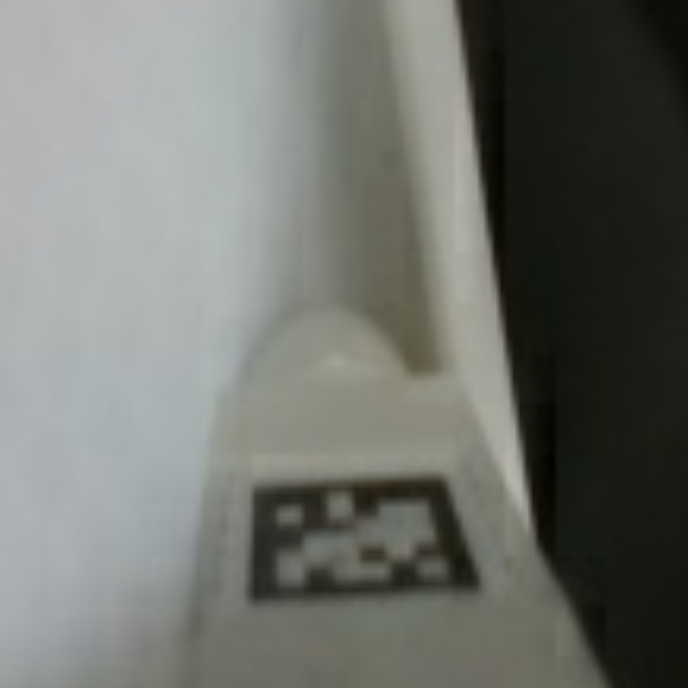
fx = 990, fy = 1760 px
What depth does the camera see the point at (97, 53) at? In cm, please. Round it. 14
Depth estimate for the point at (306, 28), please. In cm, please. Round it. 15
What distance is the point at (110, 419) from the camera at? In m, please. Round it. 0.15
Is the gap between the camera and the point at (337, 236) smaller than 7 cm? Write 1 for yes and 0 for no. 0
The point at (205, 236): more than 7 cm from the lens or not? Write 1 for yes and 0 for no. 1
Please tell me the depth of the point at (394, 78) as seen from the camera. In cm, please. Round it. 15
